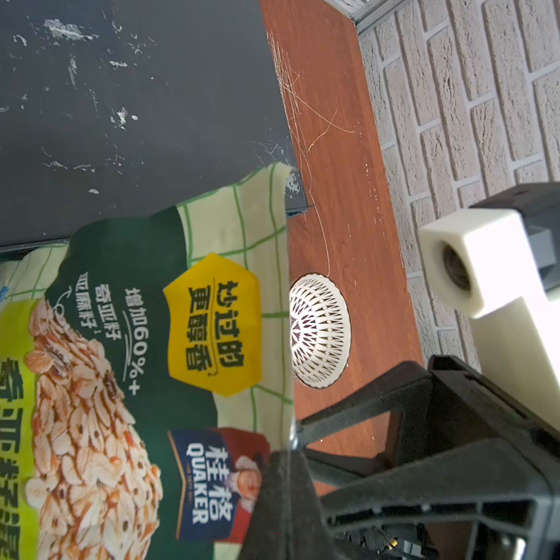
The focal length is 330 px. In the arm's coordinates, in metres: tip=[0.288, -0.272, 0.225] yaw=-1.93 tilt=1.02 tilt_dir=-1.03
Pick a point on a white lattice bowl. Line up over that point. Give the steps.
White lattice bowl: pixel (320, 328)
Where the gripper would land: (244, 449)
Error right in the picture ~ 0.235 m
Error up in the picture ~ 0.067 m
Picture right, in the arm's axes = (cos(yaw), sin(yaw)) = (cos(-1.93), sin(-1.93)) = (-0.352, -0.936)
Picture up, in the arm's axes = (-sin(yaw), cos(yaw)) = (0.936, -0.352)
Move = error right * picture right + error up * picture up = 0.235 * (-0.352, -0.936) + 0.067 * (0.936, -0.352) = (-0.020, -0.244) m
Target = tip + move = (0.288, -0.272) + (-0.020, -0.244) = (0.268, -0.516) m
Length of the move = sqrt((-0.020)**2 + (-0.244)**2) = 0.245 m
Already lined up (within 0.02 m)? 0.245 >= 0.02, so no
